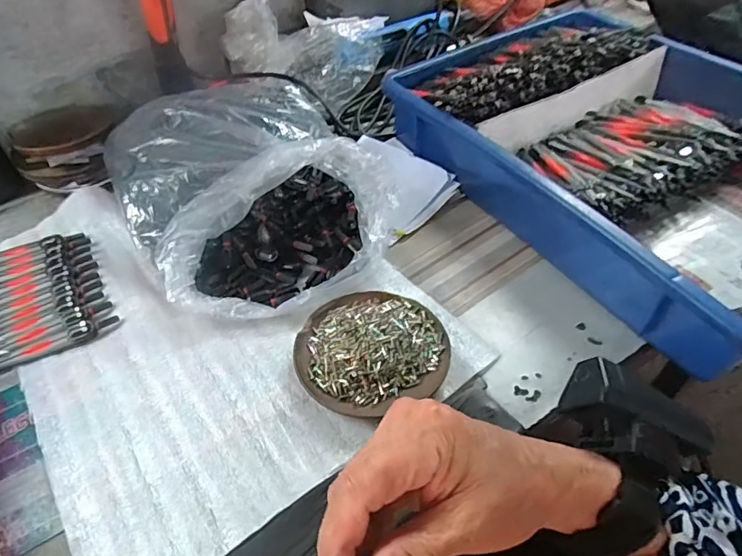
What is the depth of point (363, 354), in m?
0.372
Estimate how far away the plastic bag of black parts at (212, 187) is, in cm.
47.7
